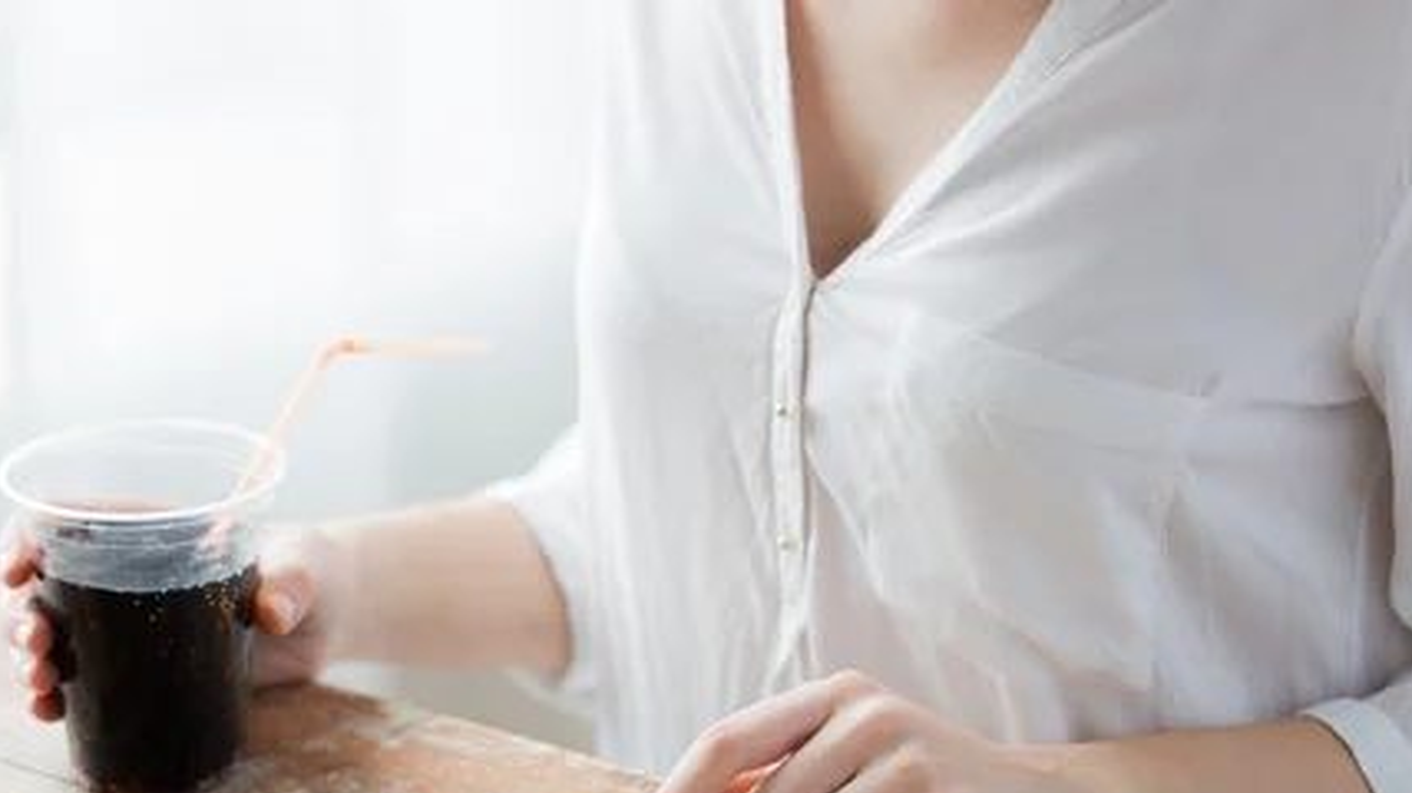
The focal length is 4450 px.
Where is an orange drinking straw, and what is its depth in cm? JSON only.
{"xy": [315, 381], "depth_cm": 150.7}
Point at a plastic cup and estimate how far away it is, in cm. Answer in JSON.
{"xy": [147, 593], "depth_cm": 146.1}
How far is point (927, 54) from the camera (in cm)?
159.6
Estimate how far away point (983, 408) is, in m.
1.545
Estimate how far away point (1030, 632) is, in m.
1.582
